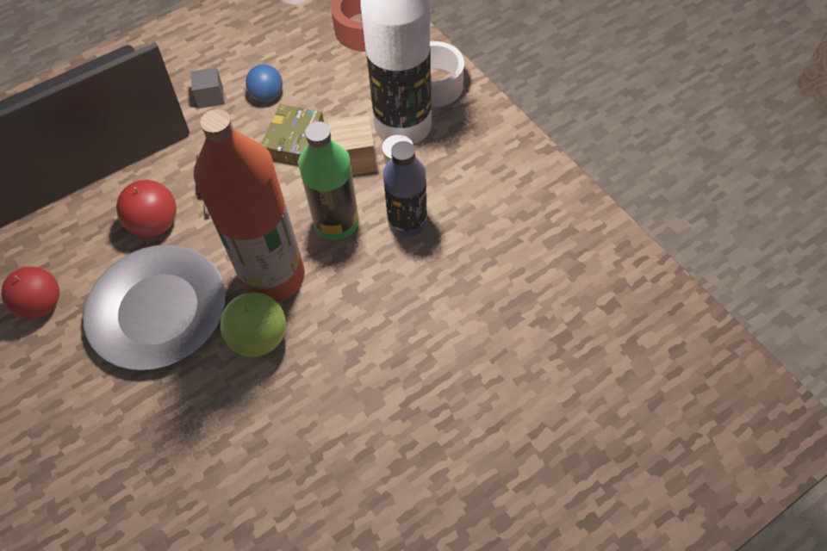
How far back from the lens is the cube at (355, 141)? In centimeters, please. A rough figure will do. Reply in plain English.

The estimated depth of the cube at (355, 141) from the camera is 109 centimeters.

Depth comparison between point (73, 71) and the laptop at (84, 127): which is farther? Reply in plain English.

As for point (73, 71) and the laptop at (84, 127), the farther away is point (73, 71).

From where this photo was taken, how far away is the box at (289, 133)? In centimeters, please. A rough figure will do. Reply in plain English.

The camera is separated from the box at (289, 133) by 114 centimeters.

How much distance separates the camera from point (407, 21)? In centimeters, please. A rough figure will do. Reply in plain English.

The camera depth at point (407, 21) is 95 centimeters.

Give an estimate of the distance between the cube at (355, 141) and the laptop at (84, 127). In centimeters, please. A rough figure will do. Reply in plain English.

The distance from the cube at (355, 141) to the laptop at (84, 127) is 36 centimeters.

